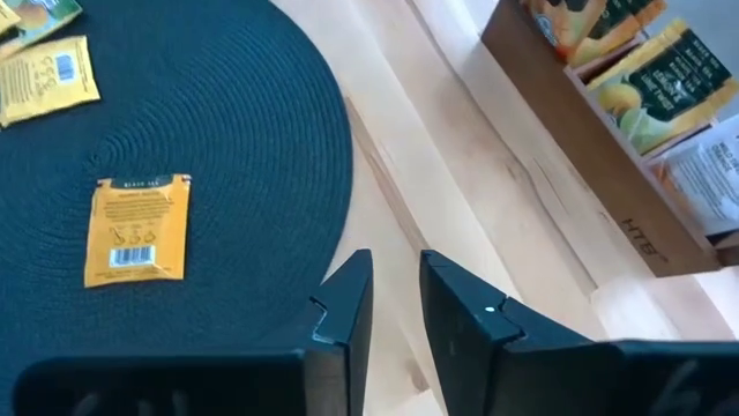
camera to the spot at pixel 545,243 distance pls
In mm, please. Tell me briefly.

In camera coordinates, the spot at pixel 545,243 has a depth of 285mm.

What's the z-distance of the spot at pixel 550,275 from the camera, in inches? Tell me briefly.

From the viewpoint of this photo, the spot at pixel 550,275 is 11.0in away.

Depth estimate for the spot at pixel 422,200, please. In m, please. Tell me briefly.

The distance from the camera to the spot at pixel 422,200 is 0.288m.

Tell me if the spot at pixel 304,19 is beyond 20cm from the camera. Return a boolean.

true

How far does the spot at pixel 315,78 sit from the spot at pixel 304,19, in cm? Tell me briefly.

The spot at pixel 304,19 and the spot at pixel 315,78 sit about 6.2cm from each other.

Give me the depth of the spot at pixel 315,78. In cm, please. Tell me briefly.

The distance between the lens and the spot at pixel 315,78 is 31.0cm.

